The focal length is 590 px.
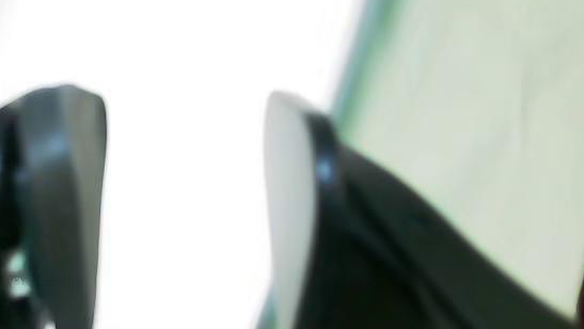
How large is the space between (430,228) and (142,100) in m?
0.146

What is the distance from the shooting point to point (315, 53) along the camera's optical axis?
0.252 meters

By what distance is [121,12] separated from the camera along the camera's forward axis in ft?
0.631

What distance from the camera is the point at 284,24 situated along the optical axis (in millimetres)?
238

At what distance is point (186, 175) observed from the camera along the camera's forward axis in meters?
0.225

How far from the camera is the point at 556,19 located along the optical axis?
34.0 cm

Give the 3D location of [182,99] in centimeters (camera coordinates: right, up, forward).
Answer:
(-4.2, 2.4, 21.6)

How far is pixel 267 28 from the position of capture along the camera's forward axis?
233mm

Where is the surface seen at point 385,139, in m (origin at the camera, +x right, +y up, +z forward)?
(0.040, 0.011, 0.278)

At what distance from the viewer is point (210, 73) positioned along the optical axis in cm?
22.1

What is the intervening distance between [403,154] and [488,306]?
8.82 inches

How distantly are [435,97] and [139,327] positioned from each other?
0.173 metres

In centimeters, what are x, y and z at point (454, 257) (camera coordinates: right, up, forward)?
(1.9, -1.1, 7.6)

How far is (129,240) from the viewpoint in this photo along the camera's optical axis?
21.5 cm

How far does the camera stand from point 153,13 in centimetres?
20.0

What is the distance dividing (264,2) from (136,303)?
0.128 metres

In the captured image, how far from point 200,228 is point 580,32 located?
0.816ft
